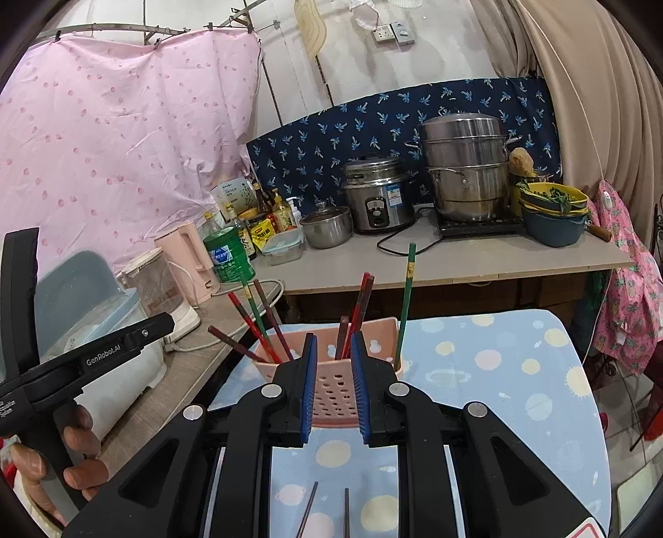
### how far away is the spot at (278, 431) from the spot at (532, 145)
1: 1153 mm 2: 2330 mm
1

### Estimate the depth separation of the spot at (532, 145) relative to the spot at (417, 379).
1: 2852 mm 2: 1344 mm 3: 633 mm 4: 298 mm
4

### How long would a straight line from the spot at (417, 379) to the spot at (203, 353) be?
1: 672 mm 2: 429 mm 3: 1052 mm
2

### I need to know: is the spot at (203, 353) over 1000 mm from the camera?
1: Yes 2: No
2

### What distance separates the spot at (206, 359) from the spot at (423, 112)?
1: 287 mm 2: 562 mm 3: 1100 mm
3

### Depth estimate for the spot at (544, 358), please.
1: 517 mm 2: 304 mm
2

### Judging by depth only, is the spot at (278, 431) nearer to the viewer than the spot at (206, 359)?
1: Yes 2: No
1

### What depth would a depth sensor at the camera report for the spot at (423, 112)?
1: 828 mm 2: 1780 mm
1

